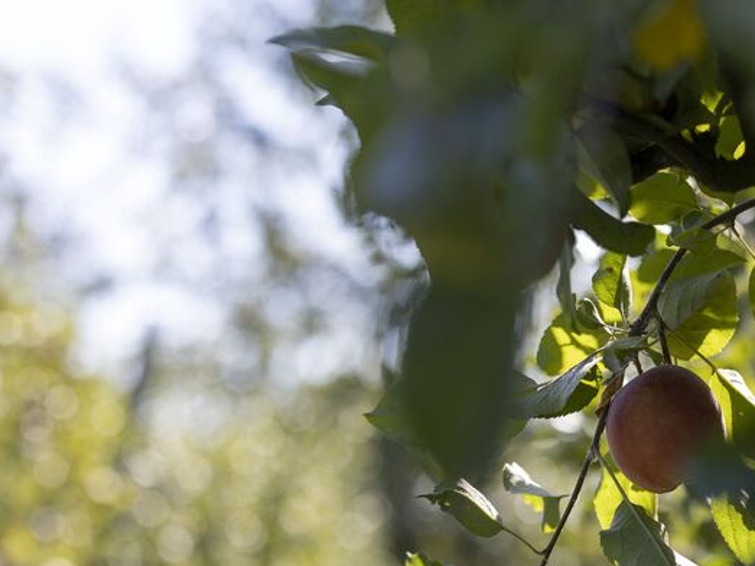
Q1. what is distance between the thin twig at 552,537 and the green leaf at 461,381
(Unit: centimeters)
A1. Approx. 44.7 centimeters

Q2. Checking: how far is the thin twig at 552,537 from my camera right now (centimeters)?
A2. Approx. 103.1 centimeters

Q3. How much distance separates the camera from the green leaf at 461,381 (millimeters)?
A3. Approx. 592 millimeters

